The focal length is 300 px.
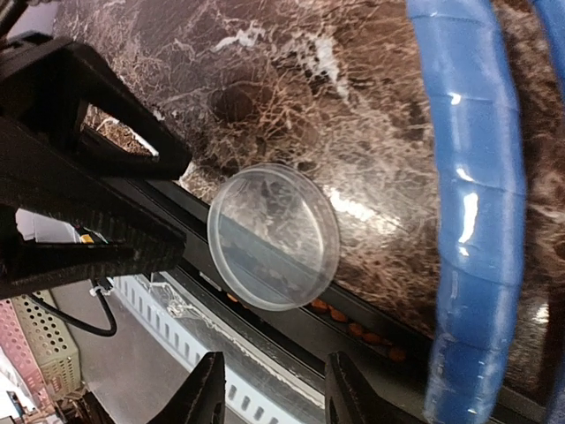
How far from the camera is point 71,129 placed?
0.114m

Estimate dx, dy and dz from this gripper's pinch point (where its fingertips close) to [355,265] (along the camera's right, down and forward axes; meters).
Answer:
(0.031, -0.032, 0.020)

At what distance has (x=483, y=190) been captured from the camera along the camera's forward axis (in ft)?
0.204

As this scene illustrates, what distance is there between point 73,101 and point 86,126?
153 millimetres

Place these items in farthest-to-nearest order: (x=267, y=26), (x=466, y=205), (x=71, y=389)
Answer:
1. (x=71, y=389)
2. (x=267, y=26)
3. (x=466, y=205)

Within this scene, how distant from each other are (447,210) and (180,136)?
0.444ft

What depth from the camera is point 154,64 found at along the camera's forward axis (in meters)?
0.162

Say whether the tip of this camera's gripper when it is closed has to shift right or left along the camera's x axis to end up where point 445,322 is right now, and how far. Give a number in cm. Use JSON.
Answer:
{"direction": "right", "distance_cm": 5.0}

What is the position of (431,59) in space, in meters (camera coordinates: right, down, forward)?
(0.042, -0.041, 0.066)

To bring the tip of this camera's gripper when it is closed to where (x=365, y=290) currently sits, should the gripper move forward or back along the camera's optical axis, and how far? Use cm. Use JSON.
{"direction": "forward", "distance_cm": 1.9}

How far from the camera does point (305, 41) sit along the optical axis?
4.22 inches

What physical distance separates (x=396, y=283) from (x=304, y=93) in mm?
81

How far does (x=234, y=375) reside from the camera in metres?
0.163

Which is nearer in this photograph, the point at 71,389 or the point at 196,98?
the point at 196,98

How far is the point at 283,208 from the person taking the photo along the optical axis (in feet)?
0.416

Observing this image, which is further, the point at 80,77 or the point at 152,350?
the point at 152,350

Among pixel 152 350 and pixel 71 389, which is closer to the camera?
pixel 152 350

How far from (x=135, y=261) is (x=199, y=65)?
10.5 centimetres

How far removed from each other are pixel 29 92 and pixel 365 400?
14.6 cm

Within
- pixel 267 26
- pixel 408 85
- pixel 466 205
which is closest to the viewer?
pixel 466 205

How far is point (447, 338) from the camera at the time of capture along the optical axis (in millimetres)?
75

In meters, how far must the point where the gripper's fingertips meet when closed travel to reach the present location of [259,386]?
0.076

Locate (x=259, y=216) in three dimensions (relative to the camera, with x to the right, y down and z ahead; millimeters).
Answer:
(-7, 2, 135)

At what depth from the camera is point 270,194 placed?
129 mm

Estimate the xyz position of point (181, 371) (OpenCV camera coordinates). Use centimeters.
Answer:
(-7.0, 11.9, 19.9)

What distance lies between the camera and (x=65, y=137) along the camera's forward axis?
0.114 meters

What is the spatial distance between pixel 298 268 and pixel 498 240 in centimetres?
8.2
